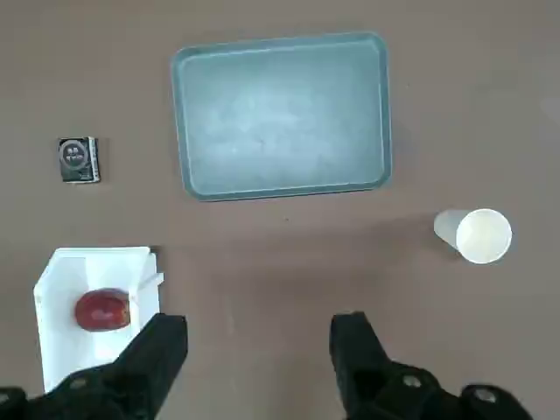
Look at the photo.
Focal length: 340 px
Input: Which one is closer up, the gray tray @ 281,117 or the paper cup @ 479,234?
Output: the paper cup
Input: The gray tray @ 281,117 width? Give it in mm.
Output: approximately 352 millimeters
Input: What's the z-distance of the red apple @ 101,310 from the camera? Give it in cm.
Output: approximately 54.8 centimeters
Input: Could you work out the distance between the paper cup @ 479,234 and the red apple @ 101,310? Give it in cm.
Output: approximately 59.3 centimeters
